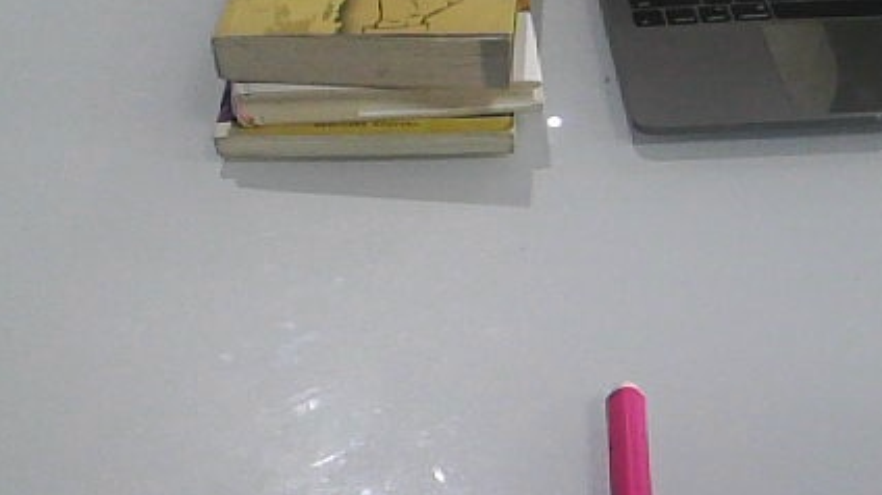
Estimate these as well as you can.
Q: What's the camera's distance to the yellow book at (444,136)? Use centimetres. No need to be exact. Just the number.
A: 52
